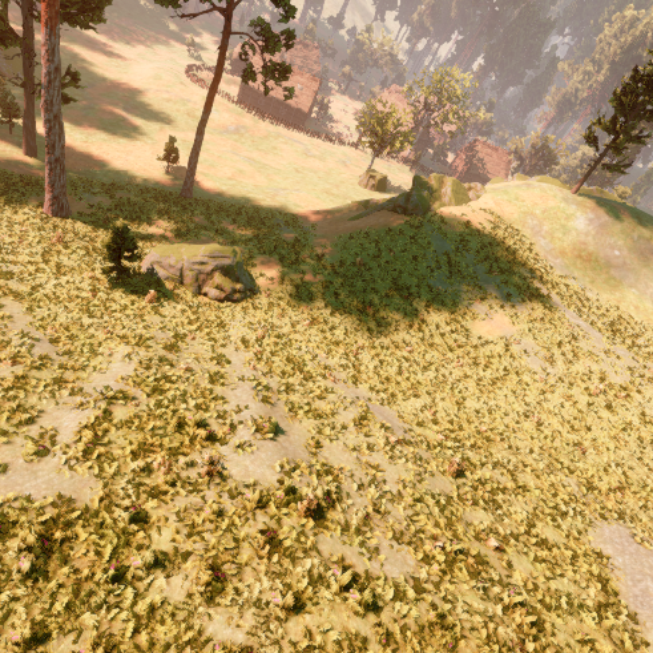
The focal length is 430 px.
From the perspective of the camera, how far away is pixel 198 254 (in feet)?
77.3

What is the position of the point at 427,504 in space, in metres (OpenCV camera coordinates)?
(3.05, 5.42, 13.39)

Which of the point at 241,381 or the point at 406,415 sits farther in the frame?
the point at 406,415

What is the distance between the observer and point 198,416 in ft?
43.2

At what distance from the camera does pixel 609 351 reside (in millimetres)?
25857

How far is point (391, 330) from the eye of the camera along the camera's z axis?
25068 mm

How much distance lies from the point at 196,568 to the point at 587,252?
126 feet

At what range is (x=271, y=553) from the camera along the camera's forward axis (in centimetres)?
939

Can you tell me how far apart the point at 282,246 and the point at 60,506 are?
24581 mm

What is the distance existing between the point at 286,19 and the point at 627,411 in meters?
28.0

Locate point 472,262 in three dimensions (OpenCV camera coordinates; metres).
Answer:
(10.08, -4.49, 30.11)

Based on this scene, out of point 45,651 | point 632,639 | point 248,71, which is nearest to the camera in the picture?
point 45,651

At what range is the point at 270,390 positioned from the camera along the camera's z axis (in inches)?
670

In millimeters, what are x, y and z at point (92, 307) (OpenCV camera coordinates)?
(-10581, -863, 18556)

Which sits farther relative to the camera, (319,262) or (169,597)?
(319,262)

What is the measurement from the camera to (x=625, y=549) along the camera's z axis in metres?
15.0

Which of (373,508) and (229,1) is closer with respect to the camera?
(373,508)

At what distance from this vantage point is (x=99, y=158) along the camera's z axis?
125 feet

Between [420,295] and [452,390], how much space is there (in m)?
7.78

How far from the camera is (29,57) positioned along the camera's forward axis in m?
28.2

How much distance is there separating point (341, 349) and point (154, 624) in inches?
632

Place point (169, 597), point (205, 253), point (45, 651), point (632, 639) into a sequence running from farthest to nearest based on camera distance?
point (205, 253) → point (632, 639) → point (169, 597) → point (45, 651)

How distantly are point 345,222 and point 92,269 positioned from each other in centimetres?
2163
